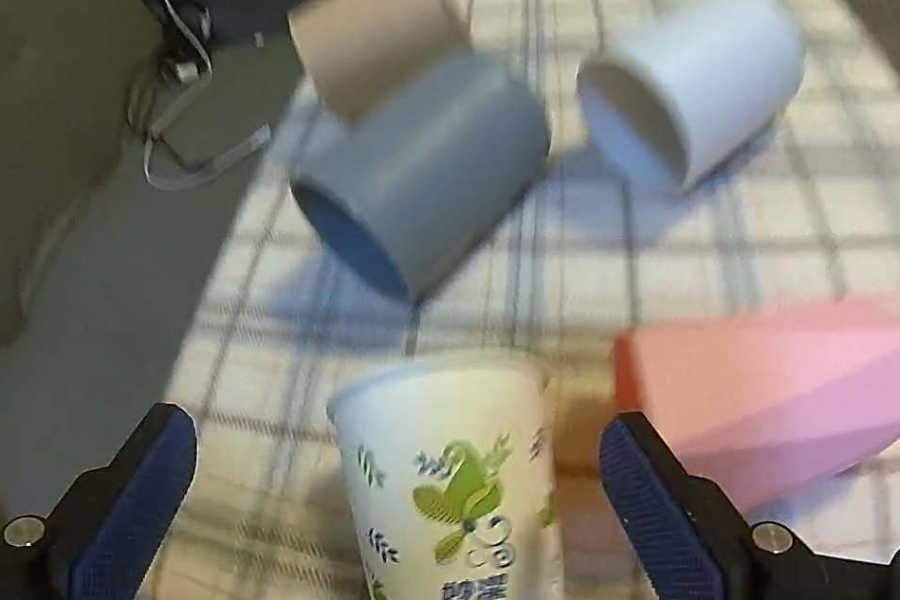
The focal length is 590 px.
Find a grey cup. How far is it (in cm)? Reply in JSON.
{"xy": [430, 178], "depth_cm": 22.1}
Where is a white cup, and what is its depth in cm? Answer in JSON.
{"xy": [695, 88], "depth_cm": 20.3}
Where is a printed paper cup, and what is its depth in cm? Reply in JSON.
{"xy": [453, 505], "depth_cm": 13.7}
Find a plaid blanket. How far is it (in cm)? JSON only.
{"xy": [733, 226], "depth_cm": 22.7}
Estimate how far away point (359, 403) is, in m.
0.159
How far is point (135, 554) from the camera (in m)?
0.080
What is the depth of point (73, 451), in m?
0.515
